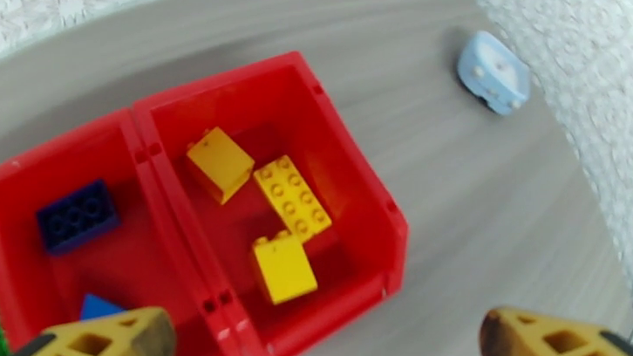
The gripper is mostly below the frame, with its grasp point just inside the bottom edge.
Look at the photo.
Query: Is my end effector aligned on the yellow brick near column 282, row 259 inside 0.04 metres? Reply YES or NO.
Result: NO.
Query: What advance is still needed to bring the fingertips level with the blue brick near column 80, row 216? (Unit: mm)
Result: 110 millimetres or so.
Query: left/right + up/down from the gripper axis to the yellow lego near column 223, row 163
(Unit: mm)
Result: It's 66 millimetres left and 29 millimetres down in the gripper's frame.
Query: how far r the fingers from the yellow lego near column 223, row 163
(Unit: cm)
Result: Approximately 17.3 centimetres.
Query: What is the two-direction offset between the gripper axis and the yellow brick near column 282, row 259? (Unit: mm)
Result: You'd move 25 millimetres left and 78 millimetres down.
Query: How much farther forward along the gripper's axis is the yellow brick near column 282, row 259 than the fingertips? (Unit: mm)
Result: Estimated 116 millimetres.
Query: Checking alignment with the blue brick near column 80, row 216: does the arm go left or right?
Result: Left!
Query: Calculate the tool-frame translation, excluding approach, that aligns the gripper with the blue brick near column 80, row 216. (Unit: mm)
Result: Aligning the claw with the blue brick near column 80, row 216 in gripper coordinates takes 166 millimetres left and 46 millimetres down.
